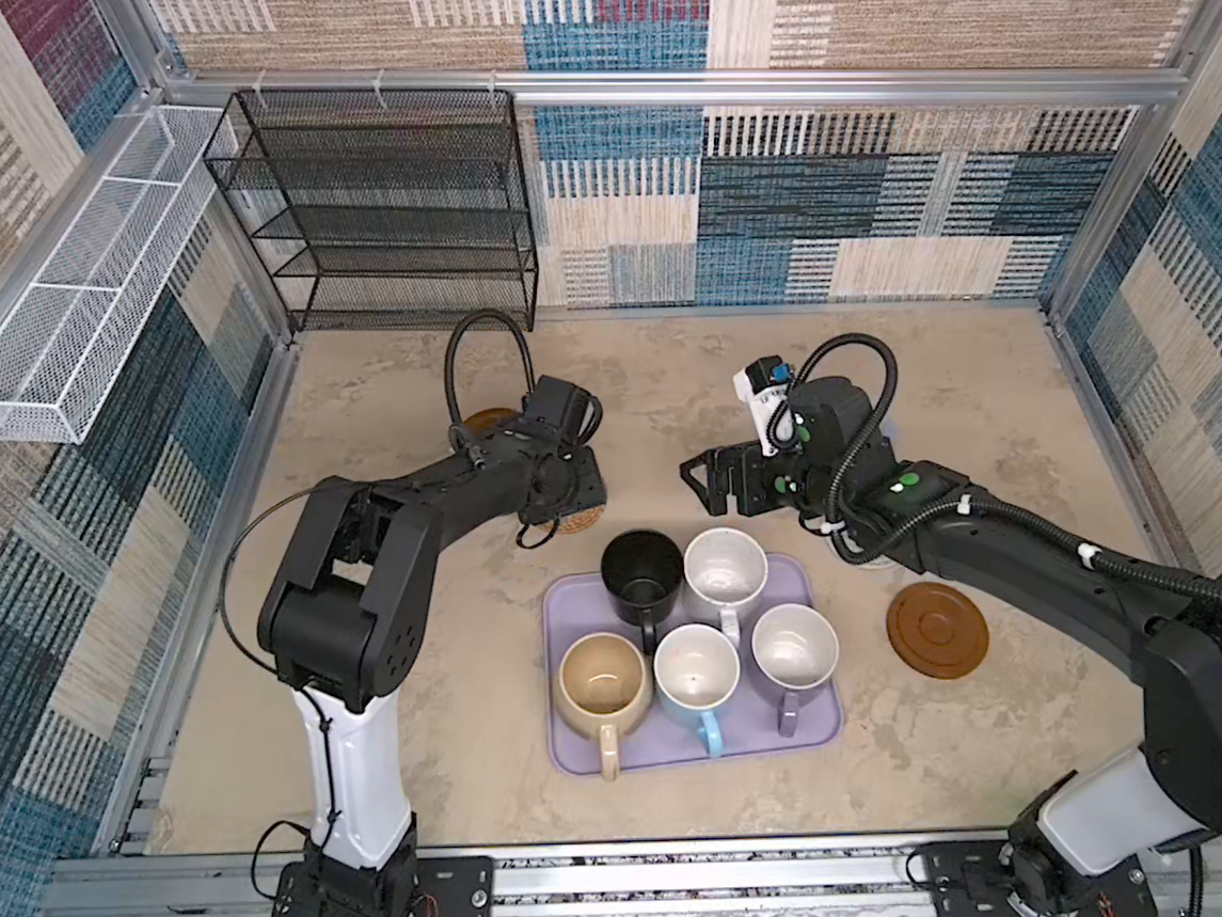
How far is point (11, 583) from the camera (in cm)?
73.4
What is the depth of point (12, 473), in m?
0.73
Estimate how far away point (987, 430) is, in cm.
109.1
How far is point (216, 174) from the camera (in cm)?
88.0
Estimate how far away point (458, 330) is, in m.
0.86
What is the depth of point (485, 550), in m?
1.00
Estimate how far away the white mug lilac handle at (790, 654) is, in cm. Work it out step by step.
Physical span ≈ 10.6 cm
Edges: (764, 698), (816, 609)
Apparent span = sqrt((816 - 764)^2 + (698 - 609)^2) = 103 px
Focal length ≈ 810 px
Depth = focal length * physical span / apparent span = 810 * 10.6 / 103 = 83.4 cm
